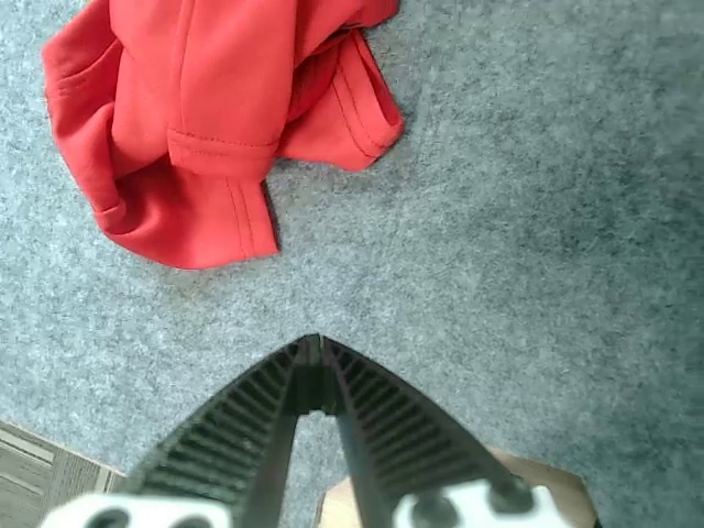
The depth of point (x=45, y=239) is 0.28 meters.
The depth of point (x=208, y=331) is 0.27 meters.
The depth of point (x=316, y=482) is 0.26 meters.
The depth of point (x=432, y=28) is 0.23 meters.
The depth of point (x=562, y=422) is 0.23 meters.
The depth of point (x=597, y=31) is 0.22 meters.
